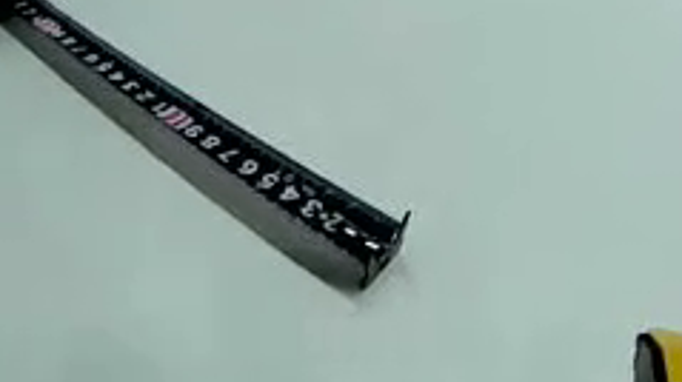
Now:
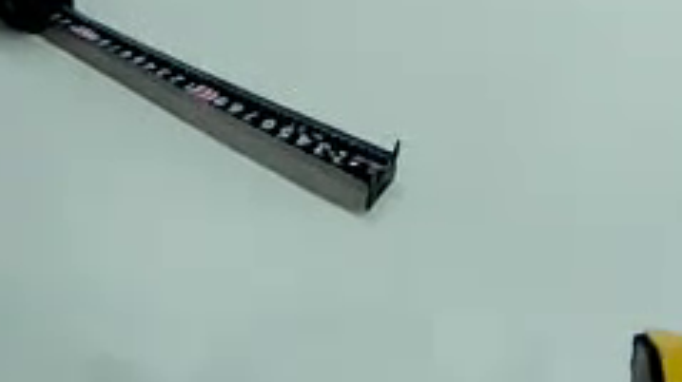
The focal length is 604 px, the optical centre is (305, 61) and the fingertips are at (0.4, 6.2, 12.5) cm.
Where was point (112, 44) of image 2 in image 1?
[78, 43]
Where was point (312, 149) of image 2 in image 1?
[293, 206]
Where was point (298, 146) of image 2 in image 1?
[279, 202]
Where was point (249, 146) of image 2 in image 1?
[219, 190]
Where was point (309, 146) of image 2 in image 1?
[292, 203]
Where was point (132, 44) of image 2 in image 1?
[100, 45]
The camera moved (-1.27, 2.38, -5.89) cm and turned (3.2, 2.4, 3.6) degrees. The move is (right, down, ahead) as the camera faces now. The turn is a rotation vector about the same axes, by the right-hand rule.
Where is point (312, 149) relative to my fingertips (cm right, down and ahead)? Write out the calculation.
Same point in image 1: (293, 206)
Lens distortion: small
Corrected for the turn = (293, 206) rotated by (-3.2, -2.4, -3.6) degrees = (278, 244)
Shift in y = 244 - 149 = 95 px
Pixels from centre = 244 - 61 = 183 px
Depth = (focal length × move down - pixels from centre × move ahead) / shift = (604 × 2.38 - 183 × (-5.89)) / 95 = (1437.52 - (-1077.87)) / 95 = 2515.39 / 95 = 26.5 cm
Right of the camera = (x - centre x) × depth / focal length = (312 - 305) × 26.5 / 604 = 0.3 cm
Down from the camera = (y - centre y) × depth / focal length = (149 - 61) × 26.5 / 604 = 3.9 cm
From the fingertips = (right, down, depth) - fingertips = (0.3, 3.9, 26.5) - (0.4, 6.2, 12.5) = (-0.1, -2.3, 14.0) cm
Between the fingers? no
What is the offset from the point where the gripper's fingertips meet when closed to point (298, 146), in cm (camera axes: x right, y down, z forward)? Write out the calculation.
Same point in image 1: (279, 202)
Lens distortion: small
Corrected for the turn = (279, 202) rotated by (-3.2, -2.4, -3.6) degrees = (263, 241)
Shift in y = 241 - 146 = 95 px
Pixels from centre = 241 - 61 = 180 px
Depth = (focal length × move down - pixels from centre × move ahead) / shift = (604 × 2.38 - 180 × (-5.89)) / 95 = (1437.52 - (-1060.2)) / 95 = 2497.72 / 95 = 26.3 cm
Right of the camera = (x - centre x) × depth / focal length = (298 - 305) × 26.3 / 604 = -0.3 cm
Down from the camera = (y - centre y) × depth / focal length = (146 - 61) × 26.3 / 604 = 3.7 cm
From the fingertips = (right, down, depth) - fingertips = (-0.3, 3.7, 26.3) - (0.4, 6.2, 12.5) = (-0.7, -2.5, 13.8) cm
Between the fingers? no
